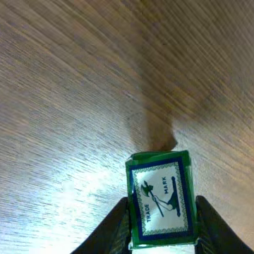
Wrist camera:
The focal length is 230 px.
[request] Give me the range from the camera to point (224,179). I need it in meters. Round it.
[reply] ~0.21m
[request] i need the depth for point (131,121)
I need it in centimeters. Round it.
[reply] ~16cm
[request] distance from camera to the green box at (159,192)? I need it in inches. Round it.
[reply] ~3in
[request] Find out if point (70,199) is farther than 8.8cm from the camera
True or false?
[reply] true
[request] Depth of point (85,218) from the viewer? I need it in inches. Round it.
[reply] ~8in
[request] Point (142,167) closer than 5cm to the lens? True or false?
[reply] false
